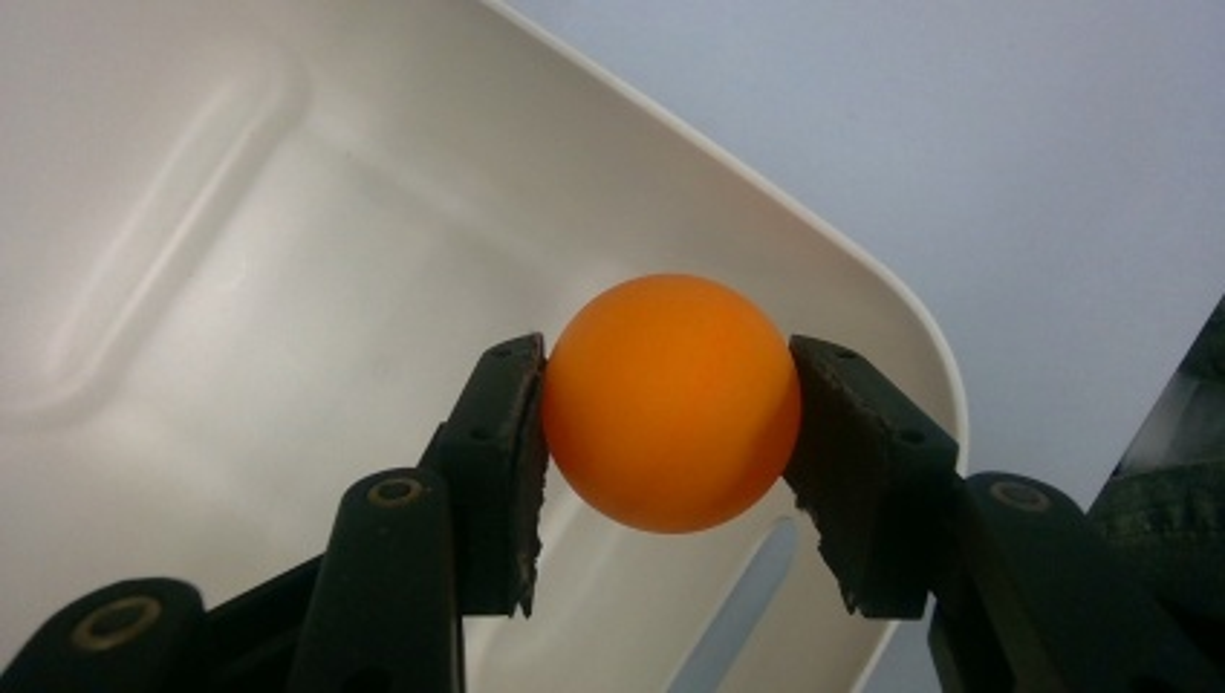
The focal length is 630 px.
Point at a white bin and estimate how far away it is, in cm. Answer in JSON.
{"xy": [333, 192], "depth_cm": 24.3}
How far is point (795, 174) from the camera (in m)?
0.26
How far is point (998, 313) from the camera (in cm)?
25.9
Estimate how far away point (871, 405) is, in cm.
7.9
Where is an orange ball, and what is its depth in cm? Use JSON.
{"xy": [668, 411], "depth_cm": 7.7}
